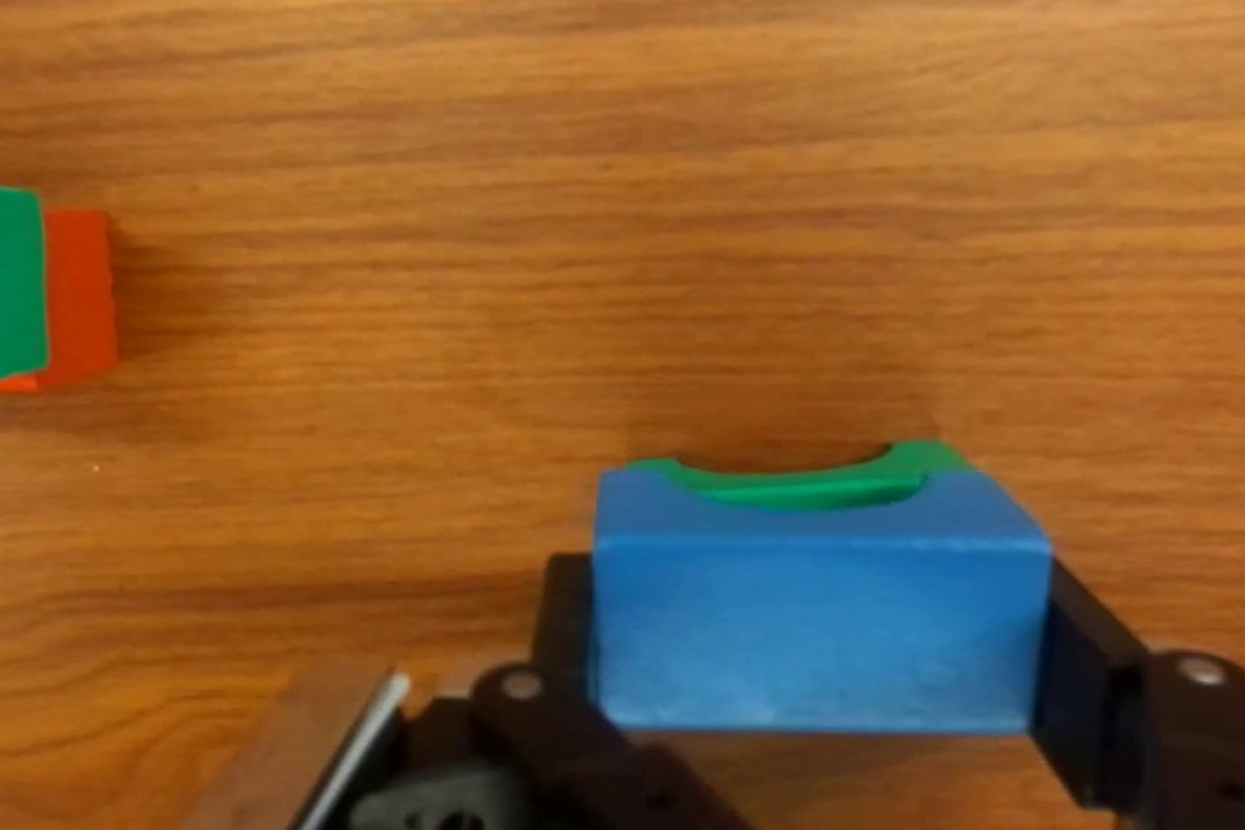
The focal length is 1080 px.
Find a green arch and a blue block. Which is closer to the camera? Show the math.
Green arch: pixel (924, 460), depth ≈ 18.9 cm
Blue block: pixel (815, 631), depth ≈ 15.0 cm
Comparison: 15.0 < 18.9
Closer: blue block
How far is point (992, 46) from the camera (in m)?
0.20
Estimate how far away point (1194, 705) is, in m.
0.12
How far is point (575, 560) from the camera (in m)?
0.15
